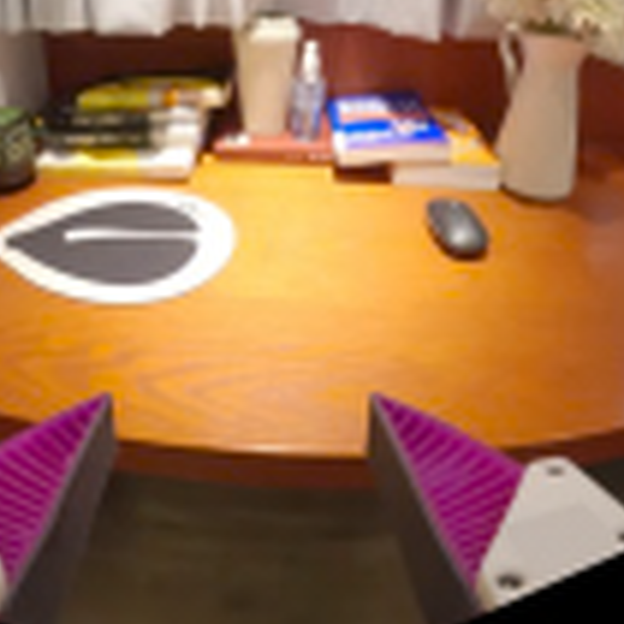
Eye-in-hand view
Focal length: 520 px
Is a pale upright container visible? yes
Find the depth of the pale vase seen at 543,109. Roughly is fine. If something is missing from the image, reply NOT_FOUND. It's roughly 58 cm from the lens.
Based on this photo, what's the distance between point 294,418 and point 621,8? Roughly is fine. Approximately 56 cm.
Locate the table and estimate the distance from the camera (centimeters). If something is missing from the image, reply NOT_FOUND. 341,359, 41 cm
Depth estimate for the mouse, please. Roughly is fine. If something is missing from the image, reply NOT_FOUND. It's roughly 53 cm from the lens.
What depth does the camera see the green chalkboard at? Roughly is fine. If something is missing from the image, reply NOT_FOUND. NOT_FOUND
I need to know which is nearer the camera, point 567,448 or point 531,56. The nearer one is point 567,448.
